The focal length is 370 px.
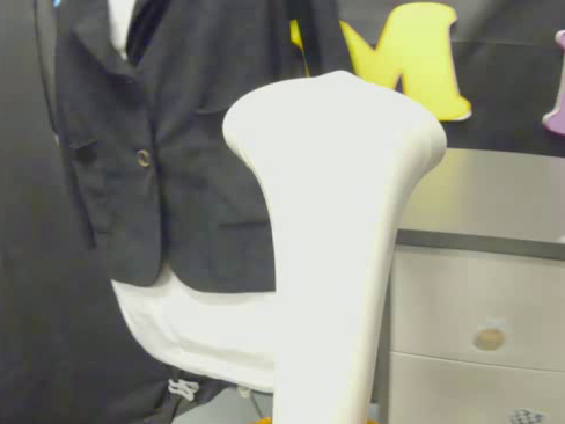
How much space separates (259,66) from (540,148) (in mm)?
607

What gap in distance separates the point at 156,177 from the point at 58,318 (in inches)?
39.43

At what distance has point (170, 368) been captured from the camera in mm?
1439

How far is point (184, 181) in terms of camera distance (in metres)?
0.390

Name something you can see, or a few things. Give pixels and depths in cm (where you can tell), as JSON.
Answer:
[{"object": "white shirt", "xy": [202, 326], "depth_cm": 44.1}, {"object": "dark jacket", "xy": [182, 119], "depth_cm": 36.8}, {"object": "white garment steamer", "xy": [327, 292]}]

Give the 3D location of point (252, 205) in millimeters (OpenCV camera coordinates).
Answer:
(-29, -8, 368)

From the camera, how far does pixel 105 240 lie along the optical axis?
1.485 ft

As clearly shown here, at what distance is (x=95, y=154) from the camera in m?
0.441

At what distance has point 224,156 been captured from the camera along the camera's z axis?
14.42 inches

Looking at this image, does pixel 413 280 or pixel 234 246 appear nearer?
pixel 413 280

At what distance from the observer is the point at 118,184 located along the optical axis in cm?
41.5

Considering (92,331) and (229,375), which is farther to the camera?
(92,331)

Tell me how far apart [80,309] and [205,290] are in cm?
98.4

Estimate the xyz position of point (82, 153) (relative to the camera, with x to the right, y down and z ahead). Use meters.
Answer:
(-0.278, -0.105, 0.462)

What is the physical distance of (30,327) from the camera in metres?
0.971

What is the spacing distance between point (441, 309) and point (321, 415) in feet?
0.723

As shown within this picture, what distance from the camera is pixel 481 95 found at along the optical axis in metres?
0.633

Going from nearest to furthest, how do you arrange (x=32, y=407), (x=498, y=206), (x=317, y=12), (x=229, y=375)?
(x=498, y=206), (x=317, y=12), (x=229, y=375), (x=32, y=407)
